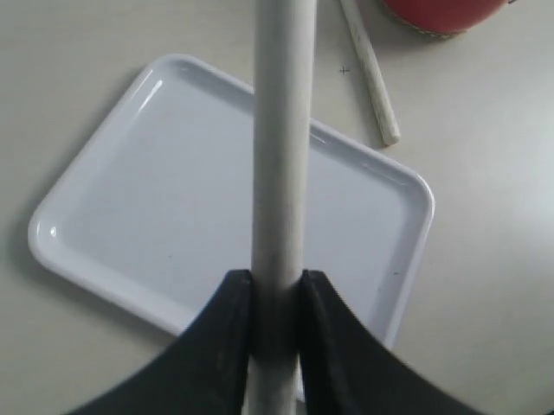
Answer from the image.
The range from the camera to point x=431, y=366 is 31 centimetres.
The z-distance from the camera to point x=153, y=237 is 31 centimetres.
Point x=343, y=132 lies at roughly 37 centimetres from the camera.
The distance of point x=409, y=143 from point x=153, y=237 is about 23 centimetres.
